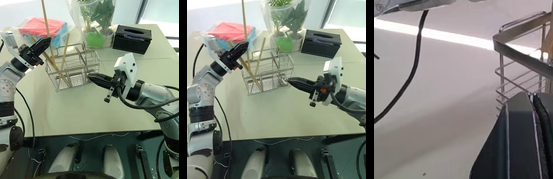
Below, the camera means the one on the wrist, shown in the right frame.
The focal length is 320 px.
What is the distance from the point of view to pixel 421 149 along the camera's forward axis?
0.371m

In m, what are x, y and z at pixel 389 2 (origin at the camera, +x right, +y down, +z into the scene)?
(-0.064, -0.077, 0.281)

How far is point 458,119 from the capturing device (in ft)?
1.335

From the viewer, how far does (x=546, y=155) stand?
68 mm

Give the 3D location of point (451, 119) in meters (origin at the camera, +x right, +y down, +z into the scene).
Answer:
(-0.015, 0.037, 0.409)

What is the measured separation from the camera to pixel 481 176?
67 mm

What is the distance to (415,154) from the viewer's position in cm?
36.6

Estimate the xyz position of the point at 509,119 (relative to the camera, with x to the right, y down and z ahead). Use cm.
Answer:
(1.1, 0.7, 7.5)

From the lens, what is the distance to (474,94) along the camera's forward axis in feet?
1.474

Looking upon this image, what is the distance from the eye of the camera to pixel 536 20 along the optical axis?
28.0 cm

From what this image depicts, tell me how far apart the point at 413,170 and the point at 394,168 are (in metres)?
0.022

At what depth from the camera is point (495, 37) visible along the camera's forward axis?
26.3 cm

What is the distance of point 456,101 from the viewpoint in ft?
1.436
